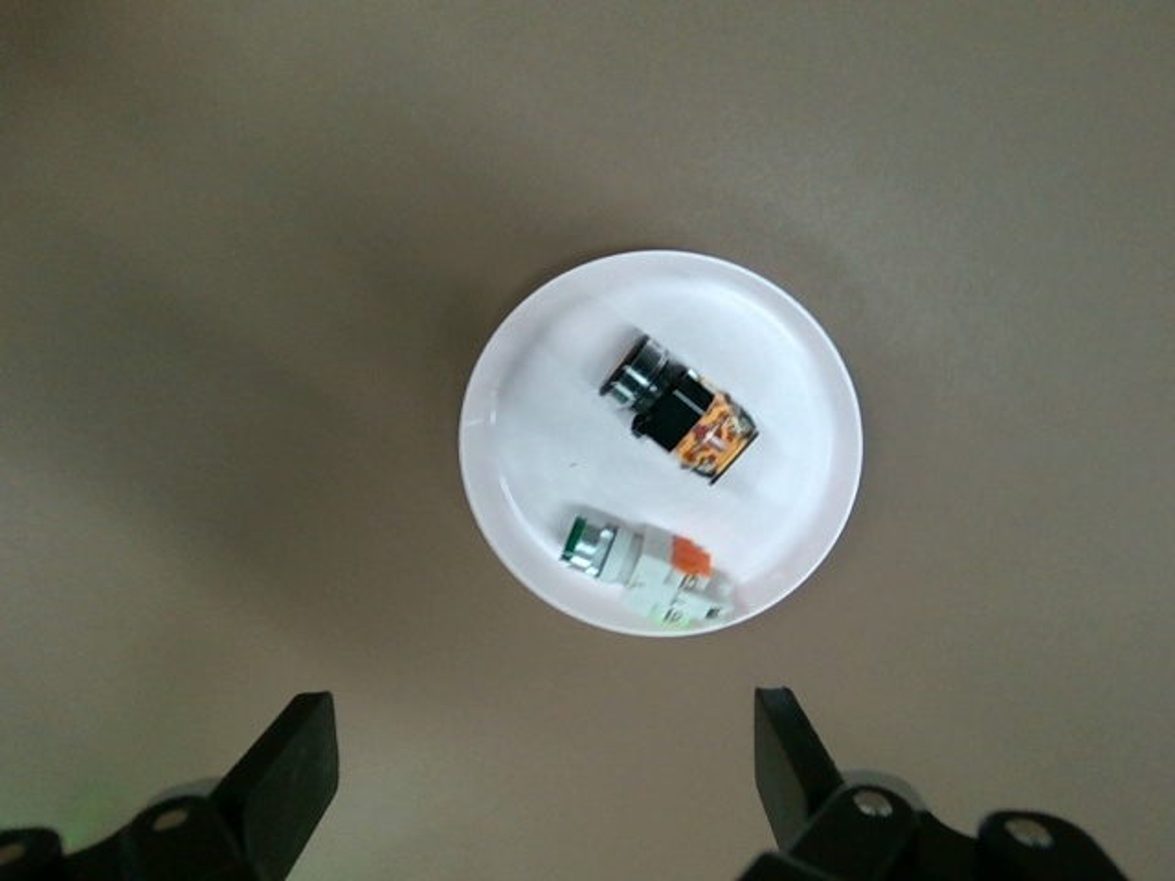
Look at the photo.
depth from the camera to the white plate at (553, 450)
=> 13.7 in.
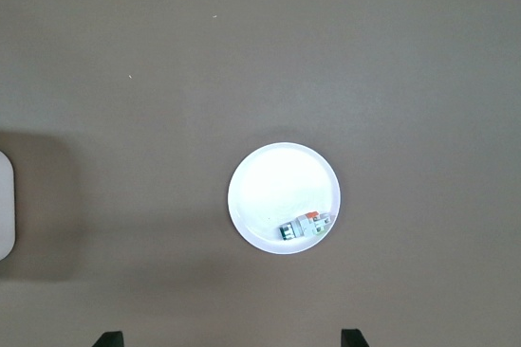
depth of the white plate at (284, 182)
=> 24.2 in.
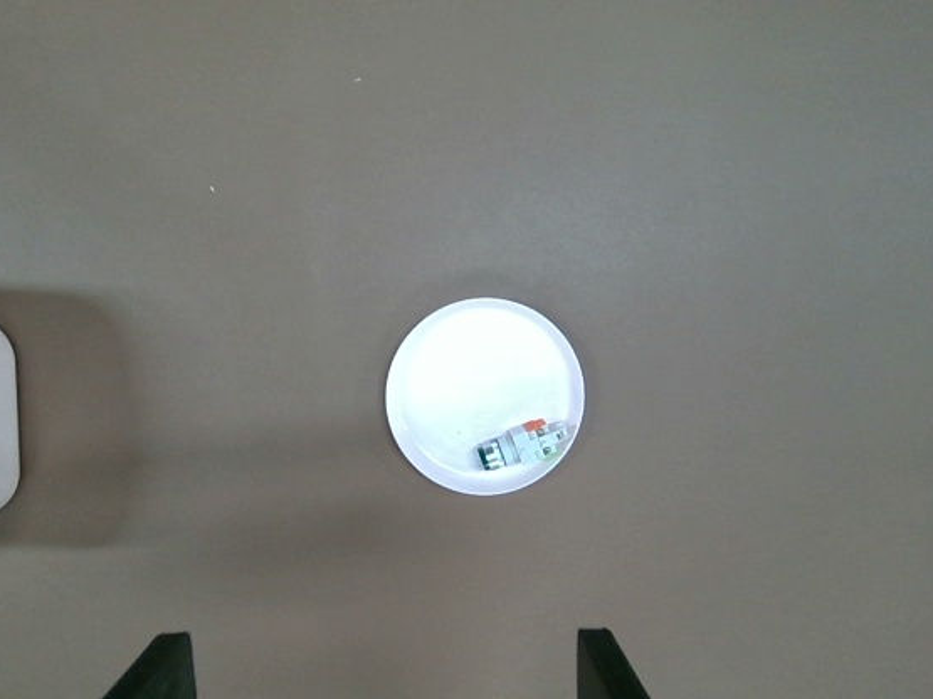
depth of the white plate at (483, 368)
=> 24.3 in.
